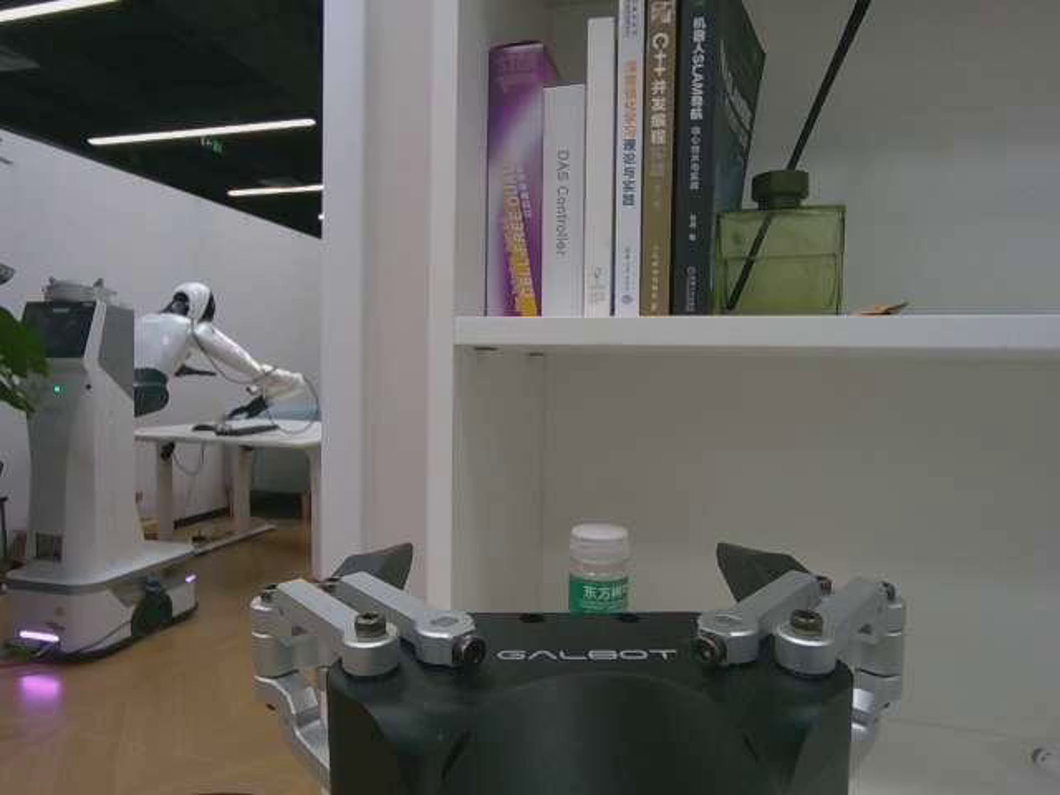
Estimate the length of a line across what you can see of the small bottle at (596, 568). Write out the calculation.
Real size ≈ 3.8 cm
Edges: (570, 568), (626, 568)
Size in pixels = 626 - 570 = 56 px
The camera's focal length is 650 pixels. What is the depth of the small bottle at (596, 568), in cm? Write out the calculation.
Depth = focal length × real size / size in pixels = 650 × 3.8 / 56 = 44.1 cm
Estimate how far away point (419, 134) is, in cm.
68.3
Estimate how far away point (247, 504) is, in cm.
374.8
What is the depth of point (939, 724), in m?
0.568
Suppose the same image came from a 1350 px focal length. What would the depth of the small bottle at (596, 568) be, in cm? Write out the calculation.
Depth = focal length × real size / size in pixels = 1350 × 3.8 / 56 = 91.6 cm
